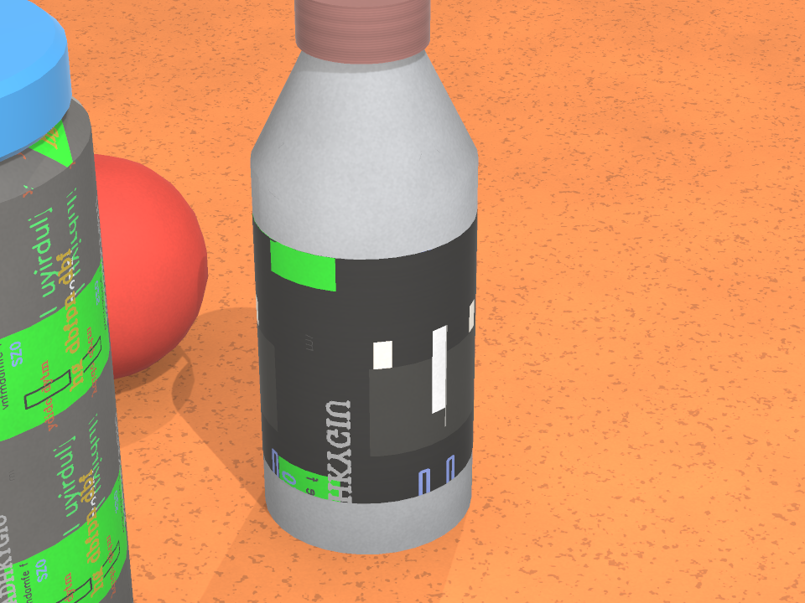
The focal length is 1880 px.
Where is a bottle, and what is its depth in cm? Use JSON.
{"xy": [366, 285], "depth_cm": 42.0}
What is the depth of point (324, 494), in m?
0.449
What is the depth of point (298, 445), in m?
0.447
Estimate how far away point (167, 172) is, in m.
0.646
